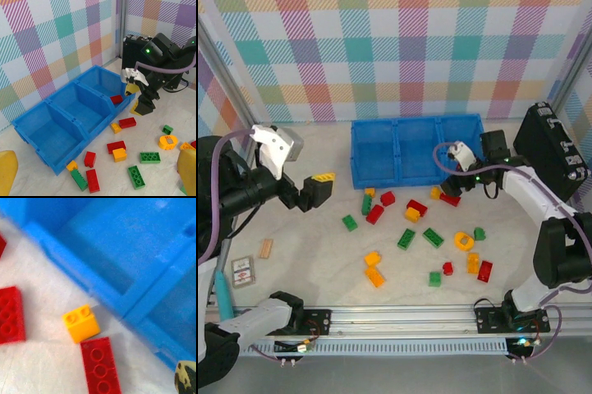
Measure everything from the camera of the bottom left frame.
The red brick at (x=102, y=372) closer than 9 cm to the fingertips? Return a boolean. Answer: false
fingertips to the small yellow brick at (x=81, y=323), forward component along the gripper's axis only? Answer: 111 mm ahead.
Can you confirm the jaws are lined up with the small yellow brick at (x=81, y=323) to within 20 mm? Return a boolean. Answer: false
